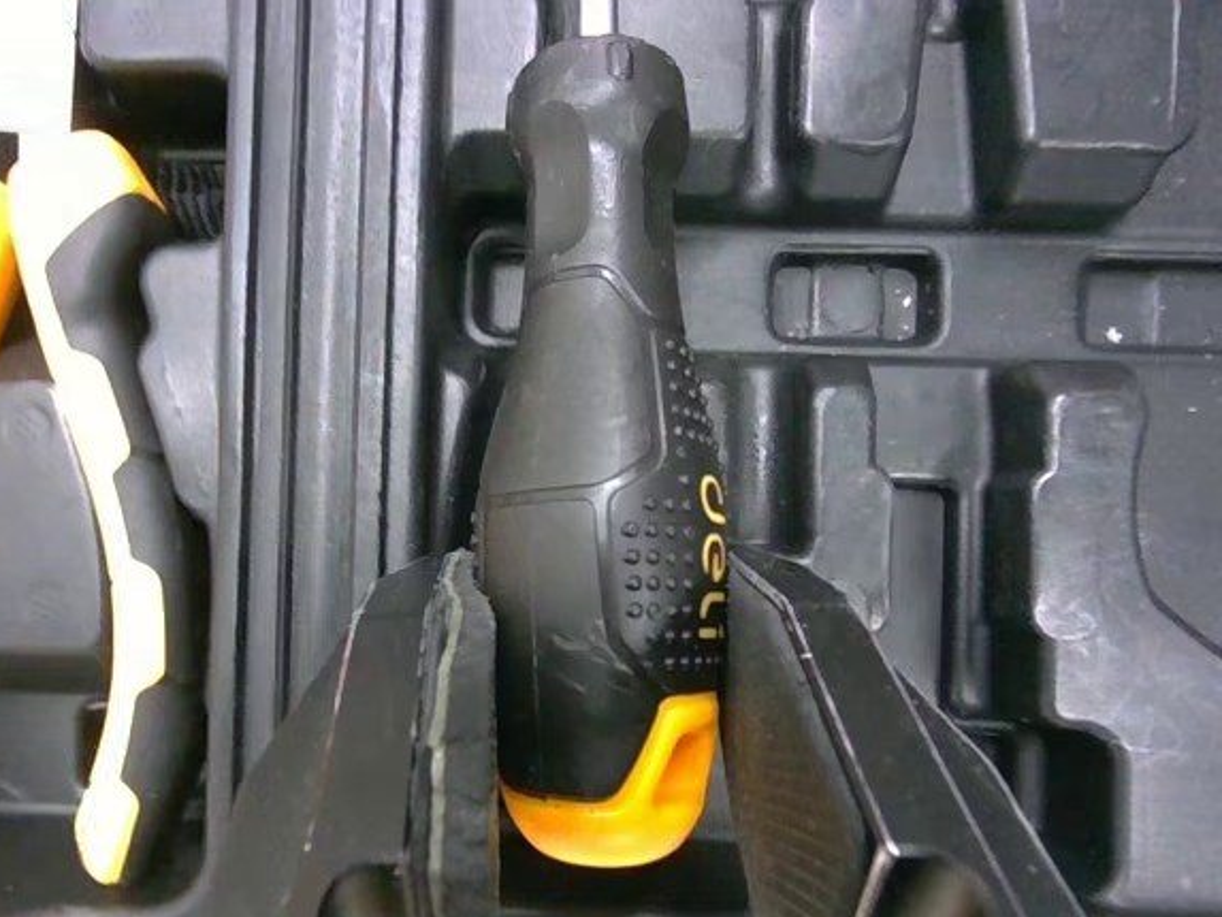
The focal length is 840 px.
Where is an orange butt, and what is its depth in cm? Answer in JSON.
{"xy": [630, 815], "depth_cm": 8.0}
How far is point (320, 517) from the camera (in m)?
0.102
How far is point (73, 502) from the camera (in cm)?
10.9
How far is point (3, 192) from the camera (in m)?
0.109
